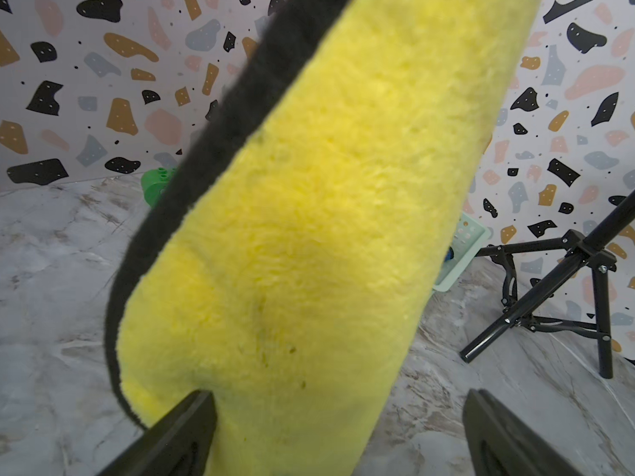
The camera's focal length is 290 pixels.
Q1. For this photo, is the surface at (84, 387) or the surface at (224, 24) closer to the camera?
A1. the surface at (84, 387)

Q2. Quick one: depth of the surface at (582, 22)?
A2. about 42.8 centimetres

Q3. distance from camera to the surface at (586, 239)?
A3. about 34.7 centimetres

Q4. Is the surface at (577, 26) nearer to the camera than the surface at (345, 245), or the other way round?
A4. the surface at (345, 245)

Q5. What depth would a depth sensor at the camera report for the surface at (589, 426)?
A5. about 33.5 centimetres

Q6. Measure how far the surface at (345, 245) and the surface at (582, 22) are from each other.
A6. about 64.3 centimetres

